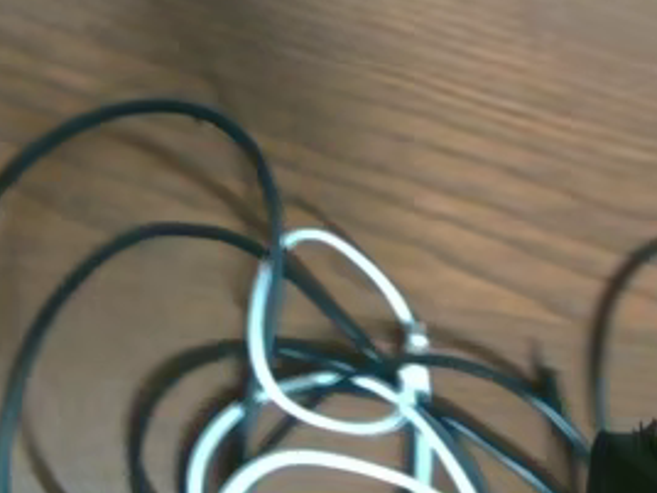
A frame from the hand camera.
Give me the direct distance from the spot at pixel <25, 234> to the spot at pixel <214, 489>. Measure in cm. 10.6 cm
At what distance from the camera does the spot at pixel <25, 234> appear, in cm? 26.0 cm
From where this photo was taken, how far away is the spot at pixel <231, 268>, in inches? 11.2 in
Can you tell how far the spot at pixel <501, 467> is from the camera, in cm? 31.5 cm
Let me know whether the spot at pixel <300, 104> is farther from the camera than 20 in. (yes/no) no
